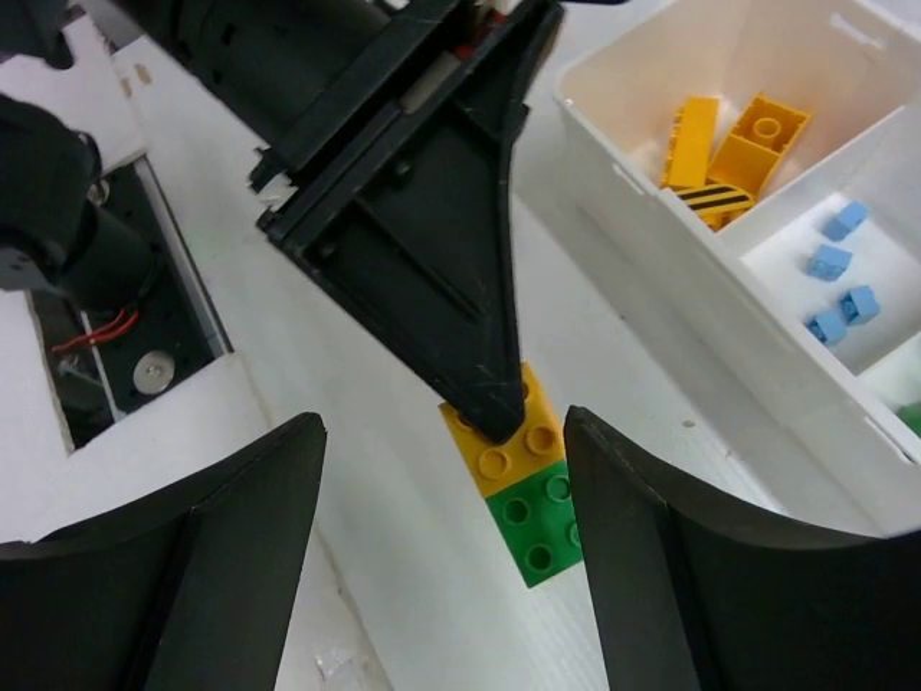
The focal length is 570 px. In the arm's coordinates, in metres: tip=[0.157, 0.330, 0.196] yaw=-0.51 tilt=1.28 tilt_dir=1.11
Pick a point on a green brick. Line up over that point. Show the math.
Green brick: pixel (533, 511)
Spot straight below the gripper: (514, 507)
Error right in the image ≈ 0.019 m
Error up in the image ≈ -0.020 m
Image right, in the arm's axes = (cos(yaw), sin(yaw)) = (cos(-0.51), sin(-0.51)) = (0.873, -0.488)
Image up, in the arm's axes = (-sin(yaw), cos(yaw)) = (0.488, 0.873)
Move = error right × image right + error up × image up = 0.019 × (0.873, -0.488) + (-0.020) × (0.488, 0.873) = (0.007, -0.027) m
Target = tip + move = (0.157, 0.330) + (0.007, -0.027) = (0.164, 0.303) m
Length of the move = √(0.007² + (-0.027)²) = 0.028 m
Lined up before moving (within 0.02 m)? 0.028 ≥ 0.02, so no
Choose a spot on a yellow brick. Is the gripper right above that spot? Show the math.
Yellow brick: pixel (536, 446)
Spot straight below the gripper: (514, 507)
Error right in the image ≈ 0.022 m
Error up in the image ≈ -0.003 m
Image right, in the arm's axes = (cos(yaw), sin(yaw)) = (cos(-0.51), sin(-0.51)) = (0.873, -0.488)
Image up, in the arm's axes = (-sin(yaw), cos(yaw)) = (0.488, 0.873)
Move = error right × image right + error up × image up = 0.022 × (0.873, -0.488) + (-0.003) × (0.488, 0.873) = (0.018, -0.013) m
Target = tip + move = (0.157, 0.330) + (0.018, -0.013) = (0.175, 0.317) m
Length of the move = √(0.018² + (-0.013)²) = 0.022 m
Lined up (within 0.02 m)? 0.022 ≥ 0.02, so no
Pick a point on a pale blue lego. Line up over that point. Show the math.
Pale blue lego: pixel (858, 303)
Spot straight below the gripper: (514, 507)
Error right in the image ≈ 0.184 m
Error up in the image ≈ 0.090 m
Image right, in the arm's axes = (cos(yaw), sin(yaw)) = (cos(-0.51), sin(-0.51)) = (0.873, -0.488)
Image up, in the arm's axes = (-sin(yaw), cos(yaw)) = (0.488, 0.873)
Move = error right × image right + error up × image up = 0.184 × (0.873, -0.488) + 0.090 × (0.488, 0.873) = (0.205, -0.011) m
Target = tip + move = (0.157, 0.330) + (0.205, -0.011) = (0.362, 0.319) m
Length of the move = √(0.205² + (-0.011)²) = 0.205 m
Lined up before moving (within 0.02 m)? 0.205 ≥ 0.02, so no
